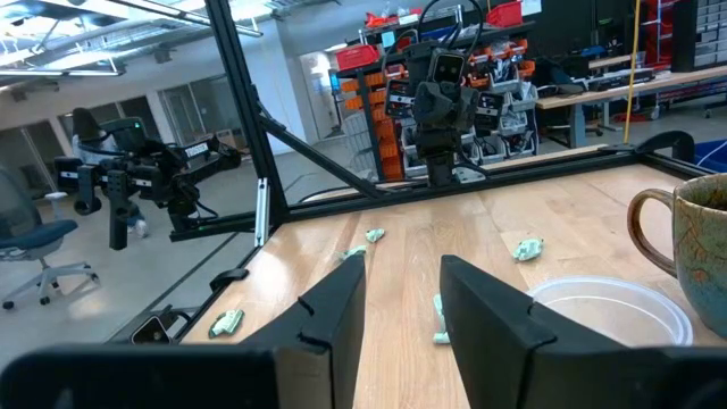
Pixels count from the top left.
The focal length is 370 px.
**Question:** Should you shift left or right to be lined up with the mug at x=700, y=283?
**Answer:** right

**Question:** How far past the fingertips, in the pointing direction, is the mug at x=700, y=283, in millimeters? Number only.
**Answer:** 136

